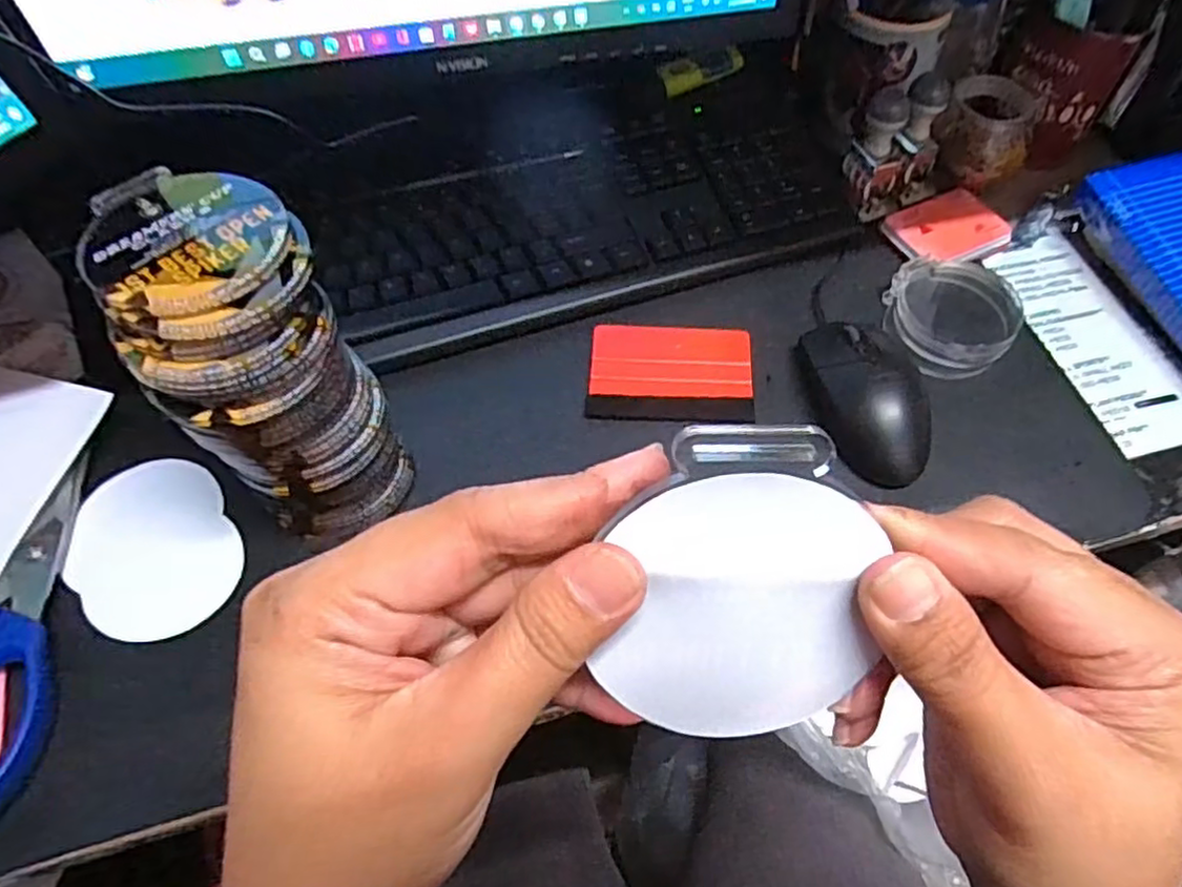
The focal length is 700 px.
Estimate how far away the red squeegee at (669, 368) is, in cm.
43.4
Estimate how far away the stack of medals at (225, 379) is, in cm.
32.5
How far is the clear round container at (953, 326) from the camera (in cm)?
45.5
